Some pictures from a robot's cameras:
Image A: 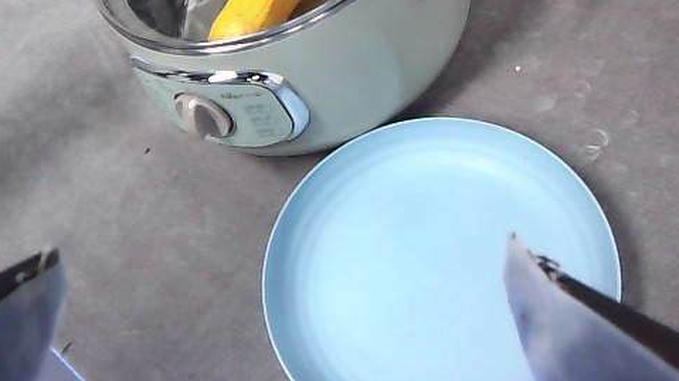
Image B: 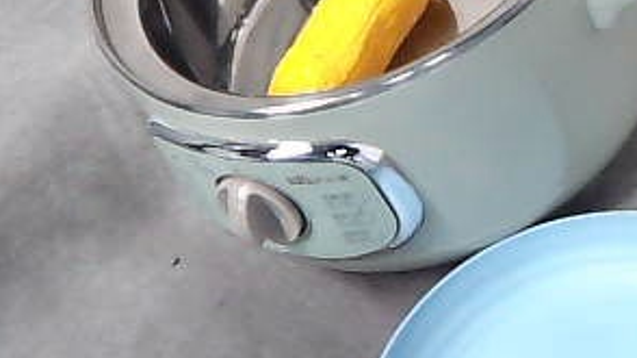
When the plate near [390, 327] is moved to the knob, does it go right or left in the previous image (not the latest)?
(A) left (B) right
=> (A) left
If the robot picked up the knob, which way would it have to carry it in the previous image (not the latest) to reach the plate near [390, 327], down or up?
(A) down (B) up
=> (A) down
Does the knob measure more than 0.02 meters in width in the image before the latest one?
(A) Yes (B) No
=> (A) Yes
